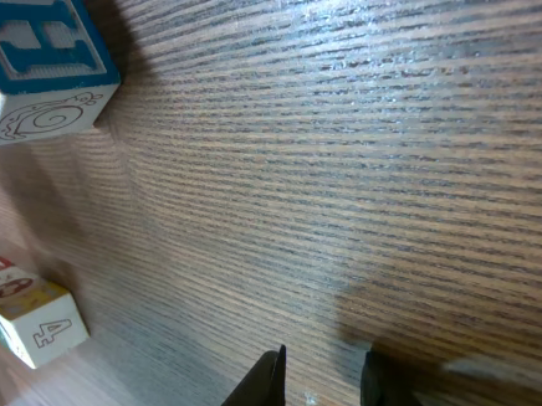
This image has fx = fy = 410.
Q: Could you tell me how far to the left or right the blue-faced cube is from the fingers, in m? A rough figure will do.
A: left by 0.07 m
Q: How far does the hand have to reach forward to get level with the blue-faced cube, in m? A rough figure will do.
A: 0.03 m
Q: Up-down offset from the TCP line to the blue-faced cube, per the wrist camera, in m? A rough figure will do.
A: up by 0.07 m
